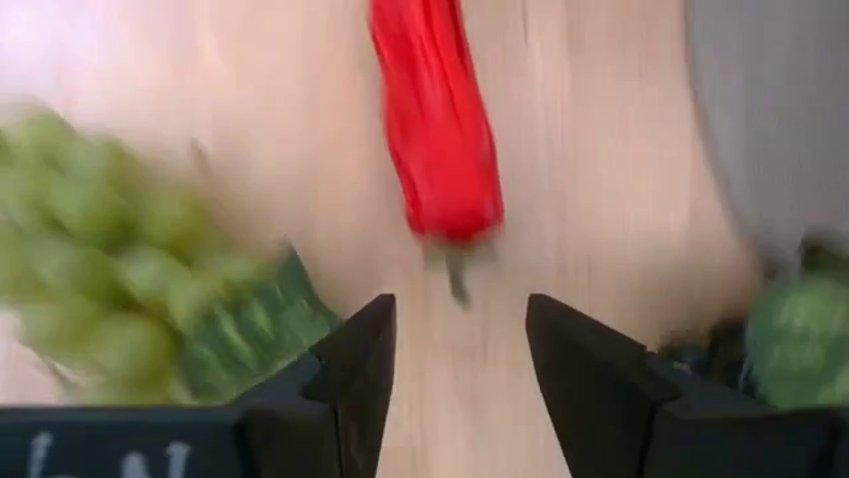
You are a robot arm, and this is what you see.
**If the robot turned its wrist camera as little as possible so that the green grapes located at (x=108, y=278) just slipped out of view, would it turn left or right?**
Right.

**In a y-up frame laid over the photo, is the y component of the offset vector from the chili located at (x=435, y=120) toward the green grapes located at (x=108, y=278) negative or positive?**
Negative.

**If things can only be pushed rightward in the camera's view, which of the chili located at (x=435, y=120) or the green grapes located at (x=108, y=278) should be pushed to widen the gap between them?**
The chili.

